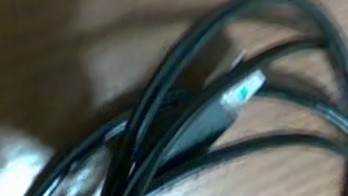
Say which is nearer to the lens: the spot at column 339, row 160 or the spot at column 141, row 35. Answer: the spot at column 141, row 35
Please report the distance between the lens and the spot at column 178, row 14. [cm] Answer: 11.5 centimetres
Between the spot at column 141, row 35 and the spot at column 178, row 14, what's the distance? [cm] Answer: 1.2 centimetres
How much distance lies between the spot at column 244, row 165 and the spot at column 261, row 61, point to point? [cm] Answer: 3.4 centimetres
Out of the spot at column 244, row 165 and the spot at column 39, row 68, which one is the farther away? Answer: the spot at column 244, row 165
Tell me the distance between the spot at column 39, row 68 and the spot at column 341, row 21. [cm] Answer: 9.2 centimetres
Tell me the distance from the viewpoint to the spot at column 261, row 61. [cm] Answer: 12.4 centimetres
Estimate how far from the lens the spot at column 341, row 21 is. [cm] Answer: 13.9 centimetres
